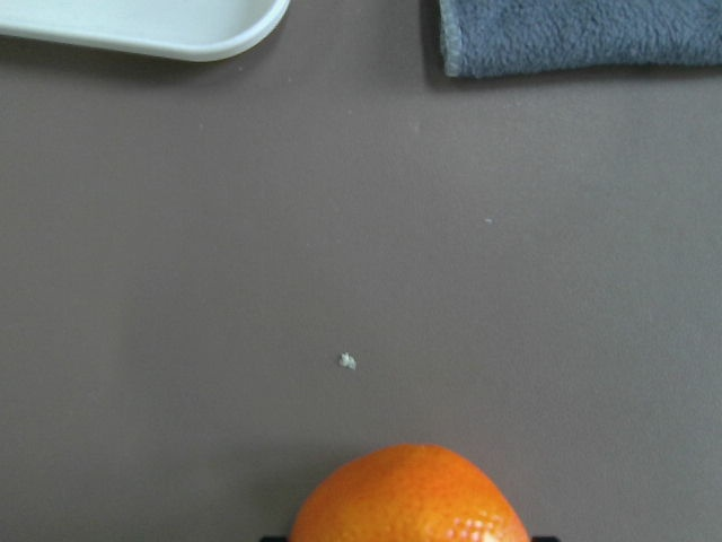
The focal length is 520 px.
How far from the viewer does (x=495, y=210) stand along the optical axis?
19.1cm

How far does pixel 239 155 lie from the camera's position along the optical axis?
0.199m

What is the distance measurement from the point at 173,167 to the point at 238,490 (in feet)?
0.395

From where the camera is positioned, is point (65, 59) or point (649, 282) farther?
point (65, 59)

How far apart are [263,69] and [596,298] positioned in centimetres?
15.1

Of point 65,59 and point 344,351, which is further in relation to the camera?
point 65,59

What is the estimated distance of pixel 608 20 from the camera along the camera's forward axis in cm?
19.0

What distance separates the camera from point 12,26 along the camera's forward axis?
0.652 ft

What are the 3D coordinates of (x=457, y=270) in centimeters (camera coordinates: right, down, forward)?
(3.4, 0.0, 18.9)

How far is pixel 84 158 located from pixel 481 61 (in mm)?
154

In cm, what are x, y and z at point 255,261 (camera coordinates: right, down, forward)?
(-3.9, -0.3, 19.3)

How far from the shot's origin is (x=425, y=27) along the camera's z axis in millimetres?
203

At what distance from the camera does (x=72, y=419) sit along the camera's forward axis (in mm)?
187

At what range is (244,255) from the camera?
0.633 ft

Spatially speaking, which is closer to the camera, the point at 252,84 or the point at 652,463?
the point at 652,463

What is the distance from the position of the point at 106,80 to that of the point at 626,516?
248 mm

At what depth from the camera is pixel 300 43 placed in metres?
0.204

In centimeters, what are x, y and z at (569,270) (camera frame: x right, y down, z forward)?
(7.4, 0.0, 18.7)

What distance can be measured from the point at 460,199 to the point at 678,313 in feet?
0.283

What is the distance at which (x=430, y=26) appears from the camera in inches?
7.98

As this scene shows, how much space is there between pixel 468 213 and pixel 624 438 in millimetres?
94
